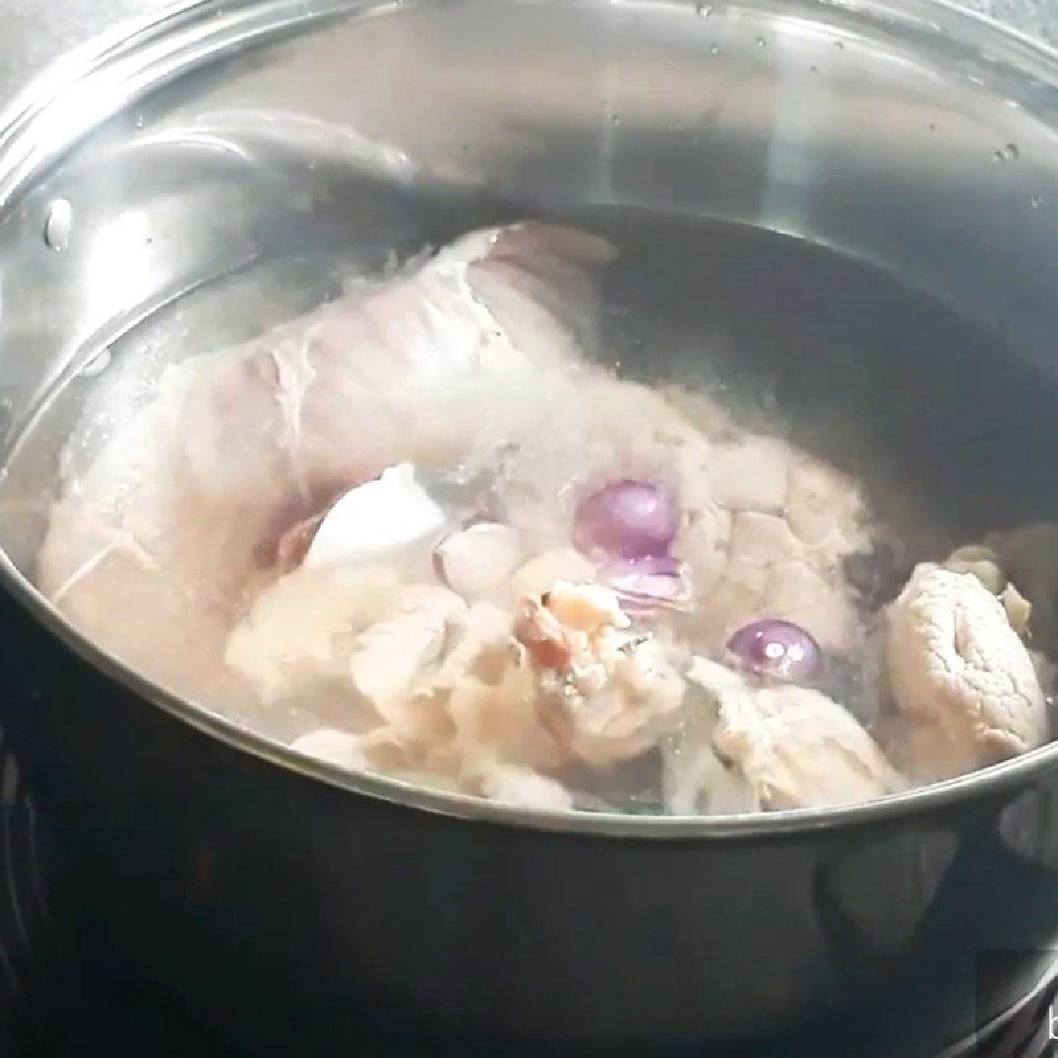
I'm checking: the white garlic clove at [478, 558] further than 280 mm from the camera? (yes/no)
yes

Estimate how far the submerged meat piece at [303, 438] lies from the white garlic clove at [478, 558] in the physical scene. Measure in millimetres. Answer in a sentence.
The submerged meat piece at [303, 438] lies at a distance from the white garlic clove at [478, 558] of about 67 mm.

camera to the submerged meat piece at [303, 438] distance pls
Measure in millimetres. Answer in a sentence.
The depth of the submerged meat piece at [303, 438] is 631 mm.

